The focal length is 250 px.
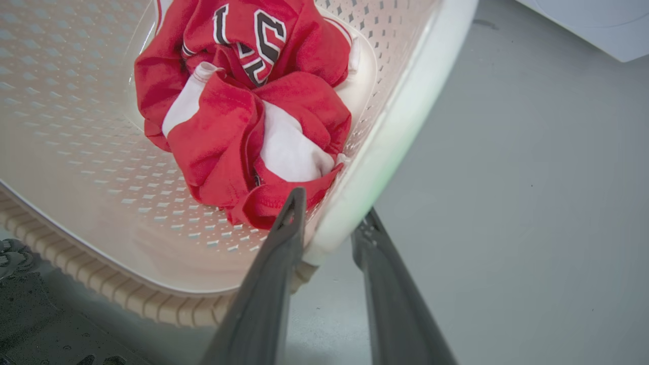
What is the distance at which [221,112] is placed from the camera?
16.4 centimetres
